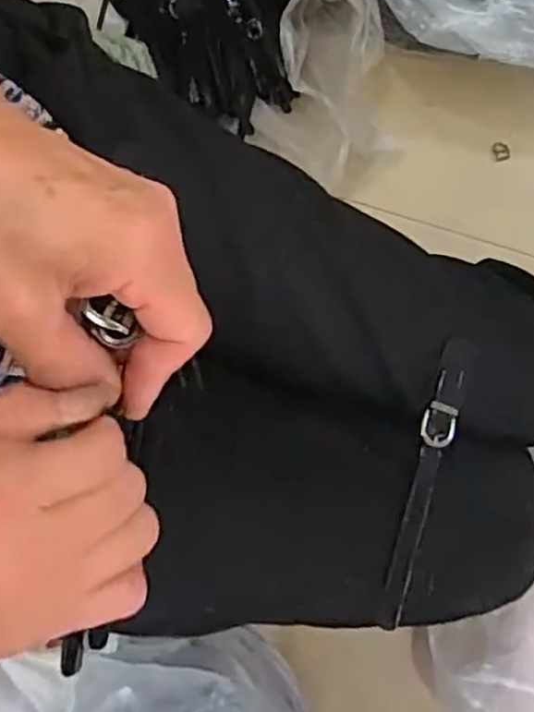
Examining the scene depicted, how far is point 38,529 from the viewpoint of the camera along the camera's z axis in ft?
0.693

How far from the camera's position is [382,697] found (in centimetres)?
76.3

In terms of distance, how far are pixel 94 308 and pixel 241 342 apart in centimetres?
16.4

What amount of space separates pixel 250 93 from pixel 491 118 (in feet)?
0.912

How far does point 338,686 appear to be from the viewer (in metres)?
0.769

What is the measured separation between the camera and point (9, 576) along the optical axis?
0.208m

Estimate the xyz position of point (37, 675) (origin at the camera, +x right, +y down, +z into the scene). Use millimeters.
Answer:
(-171, 226, 625)

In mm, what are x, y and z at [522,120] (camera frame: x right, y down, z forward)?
(297, -275, 730)

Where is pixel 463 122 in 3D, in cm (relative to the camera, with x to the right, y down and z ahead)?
(22.6, -27.1, 72.8)

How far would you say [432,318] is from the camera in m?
0.380

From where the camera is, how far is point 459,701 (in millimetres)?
565

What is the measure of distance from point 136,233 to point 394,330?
206 mm

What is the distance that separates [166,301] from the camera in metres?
0.221

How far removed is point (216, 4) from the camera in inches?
25.83

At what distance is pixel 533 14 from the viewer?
0.557m
